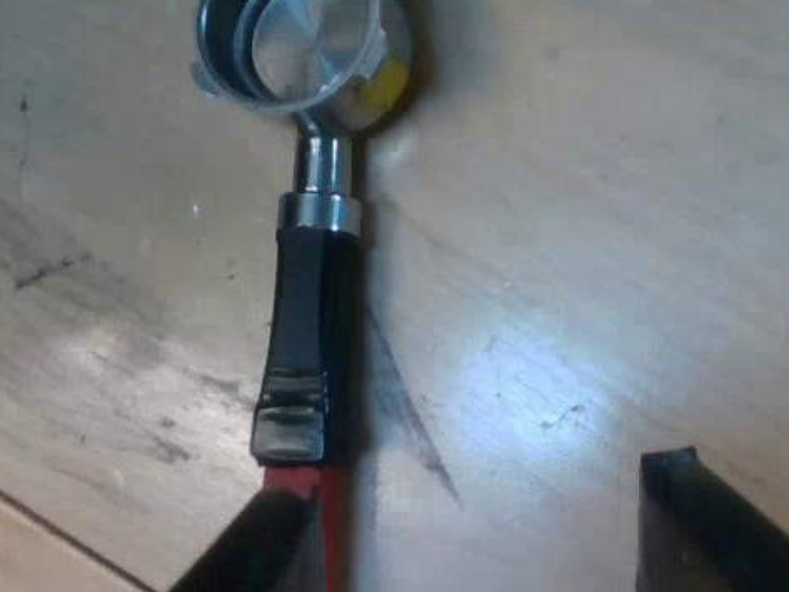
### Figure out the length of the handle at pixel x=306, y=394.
7.0 centimetres.

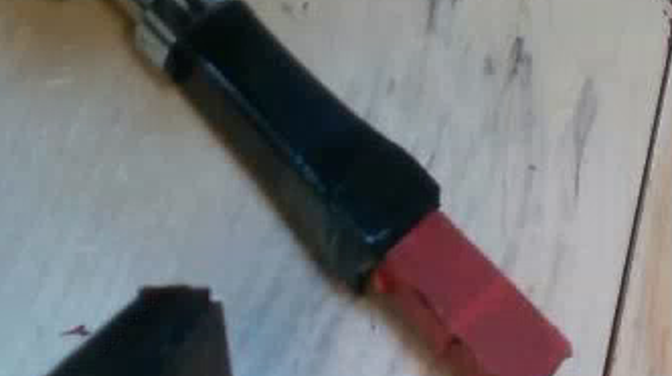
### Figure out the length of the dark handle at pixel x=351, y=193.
7.1 centimetres.

